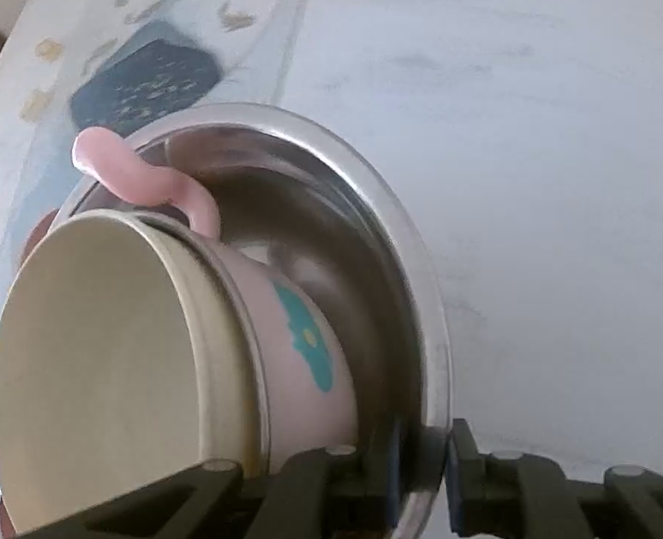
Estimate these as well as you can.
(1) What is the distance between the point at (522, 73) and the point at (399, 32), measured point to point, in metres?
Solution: About 0.090 metres, straight-line.
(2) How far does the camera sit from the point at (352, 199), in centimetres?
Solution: Looks like 14.8 centimetres.
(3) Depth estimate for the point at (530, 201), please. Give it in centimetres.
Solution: Its depth is about 27.1 centimetres.
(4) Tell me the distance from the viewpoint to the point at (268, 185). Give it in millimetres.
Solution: Estimated at 170 millimetres.
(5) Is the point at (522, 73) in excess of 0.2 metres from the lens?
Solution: yes
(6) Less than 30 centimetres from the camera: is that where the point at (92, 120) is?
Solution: no
